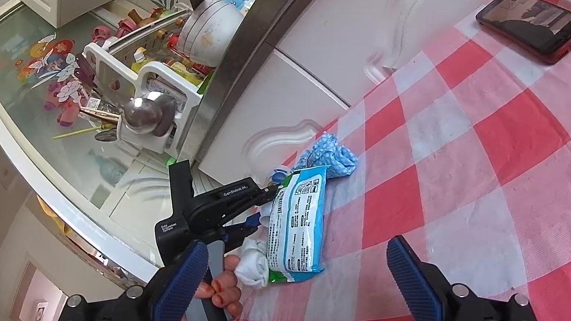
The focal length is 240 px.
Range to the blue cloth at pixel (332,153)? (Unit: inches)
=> 9.4 in
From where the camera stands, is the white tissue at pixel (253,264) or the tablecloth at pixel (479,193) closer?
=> the tablecloth
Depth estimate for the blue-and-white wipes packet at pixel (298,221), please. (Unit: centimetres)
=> 22.3 cm
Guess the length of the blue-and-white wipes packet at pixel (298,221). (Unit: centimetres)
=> 11.6 cm
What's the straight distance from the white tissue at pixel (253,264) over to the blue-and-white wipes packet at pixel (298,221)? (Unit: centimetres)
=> 6.8 cm
